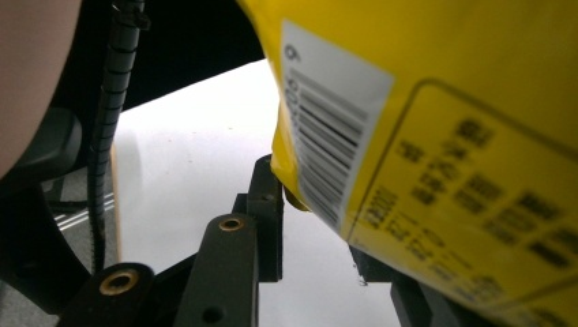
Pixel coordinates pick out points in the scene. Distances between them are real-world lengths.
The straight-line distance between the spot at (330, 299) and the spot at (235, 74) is 0.283 m.
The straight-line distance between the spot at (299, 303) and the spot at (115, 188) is 0.203 m.
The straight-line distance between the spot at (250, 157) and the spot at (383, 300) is 0.158 m.
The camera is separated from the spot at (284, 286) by 0.190 m.
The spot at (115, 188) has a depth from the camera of 0.276 m.
